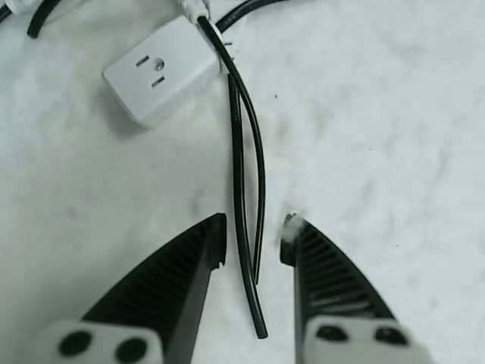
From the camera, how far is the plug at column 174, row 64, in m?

That's 0.16 m.

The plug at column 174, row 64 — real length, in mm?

I'd put the plug at column 174, row 64 at 48 mm.

